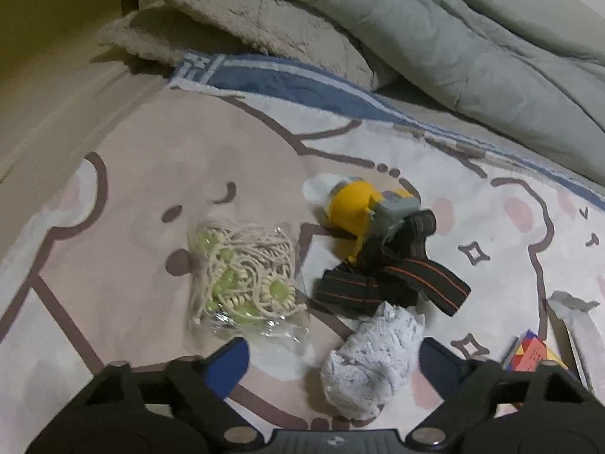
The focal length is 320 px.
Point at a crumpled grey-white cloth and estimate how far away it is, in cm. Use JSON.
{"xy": [372, 366], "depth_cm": 18.5}
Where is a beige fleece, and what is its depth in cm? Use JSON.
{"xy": [233, 30], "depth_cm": 34.2}
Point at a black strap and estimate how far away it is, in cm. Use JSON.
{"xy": [391, 277], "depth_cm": 22.1}
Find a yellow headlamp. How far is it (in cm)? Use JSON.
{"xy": [362, 208], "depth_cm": 25.5}
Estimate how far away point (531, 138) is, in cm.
48.4
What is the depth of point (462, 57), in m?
0.428
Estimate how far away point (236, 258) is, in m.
0.221
